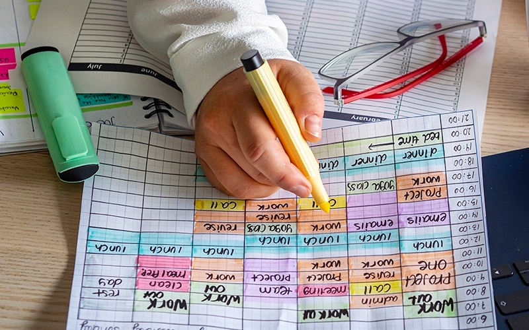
- What is the length of the green highlighter marker at its widest or tallest, whichever is longer? Report lengths in inches. Round it. Return JSON.
- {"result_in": 4}
- Is the green highlighter marker more than 1.8 in wide, edge to edge? Return JSON.
- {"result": false}
- What's the depth of the eyeglasses in this frame? Report lengths in inches. Round it. Return JSON.
- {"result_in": 28}
- Which is bigger in real life, the eyeglasses or the yellow highlighter pen at (284,122)? Return JSON.
- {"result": "eyeglasses"}
